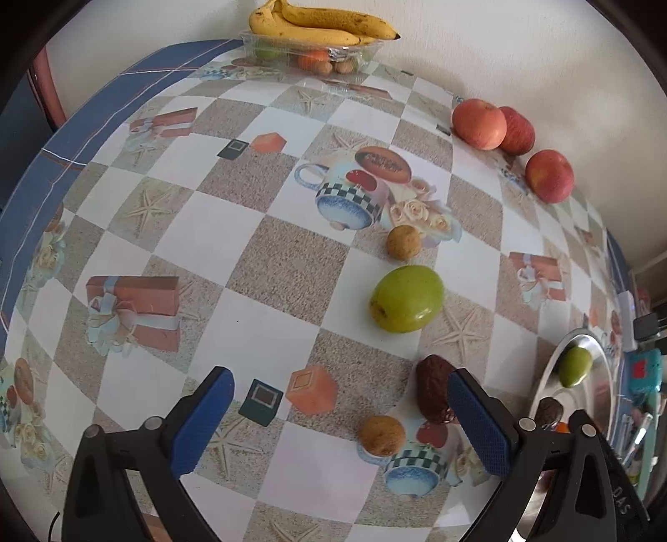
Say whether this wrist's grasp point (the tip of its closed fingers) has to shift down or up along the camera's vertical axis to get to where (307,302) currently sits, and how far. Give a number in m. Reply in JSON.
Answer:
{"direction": "up", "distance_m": 0.029}

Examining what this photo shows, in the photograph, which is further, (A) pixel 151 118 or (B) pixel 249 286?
(A) pixel 151 118

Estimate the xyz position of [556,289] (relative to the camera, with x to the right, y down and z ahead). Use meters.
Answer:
(0.239, -0.004, 0.203)

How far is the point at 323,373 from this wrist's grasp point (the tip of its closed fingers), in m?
0.02

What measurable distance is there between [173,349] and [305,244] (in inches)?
4.35

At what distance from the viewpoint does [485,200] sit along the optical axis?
212 mm

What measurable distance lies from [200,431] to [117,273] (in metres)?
0.14

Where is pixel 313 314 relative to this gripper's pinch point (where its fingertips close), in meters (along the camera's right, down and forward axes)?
(-0.014, -0.021, 0.025)

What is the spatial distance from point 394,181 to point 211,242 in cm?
15.3

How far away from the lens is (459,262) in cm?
18.8

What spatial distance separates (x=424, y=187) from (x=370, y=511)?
256 millimetres

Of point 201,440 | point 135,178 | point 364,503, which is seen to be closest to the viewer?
point 201,440

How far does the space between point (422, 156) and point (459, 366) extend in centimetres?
19.2

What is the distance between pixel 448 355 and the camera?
16.4cm

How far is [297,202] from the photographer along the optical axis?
0.18 m

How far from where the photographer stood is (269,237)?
0.543ft

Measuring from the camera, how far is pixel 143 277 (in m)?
0.14

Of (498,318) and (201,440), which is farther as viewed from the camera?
(498,318)

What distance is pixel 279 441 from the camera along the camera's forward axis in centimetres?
12.8

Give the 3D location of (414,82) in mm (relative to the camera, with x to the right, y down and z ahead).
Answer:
(119, -328, 285)

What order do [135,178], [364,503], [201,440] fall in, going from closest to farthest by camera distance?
[201,440], [364,503], [135,178]

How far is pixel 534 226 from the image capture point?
220 millimetres

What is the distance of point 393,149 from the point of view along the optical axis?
0.687 feet

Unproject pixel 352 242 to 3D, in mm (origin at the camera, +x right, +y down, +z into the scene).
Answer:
(10, -35, 176)

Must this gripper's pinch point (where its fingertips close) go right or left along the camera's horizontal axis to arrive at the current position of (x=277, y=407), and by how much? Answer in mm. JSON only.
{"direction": "left", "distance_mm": 35}

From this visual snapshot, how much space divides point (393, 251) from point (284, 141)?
0.14 m

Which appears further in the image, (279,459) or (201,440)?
(279,459)
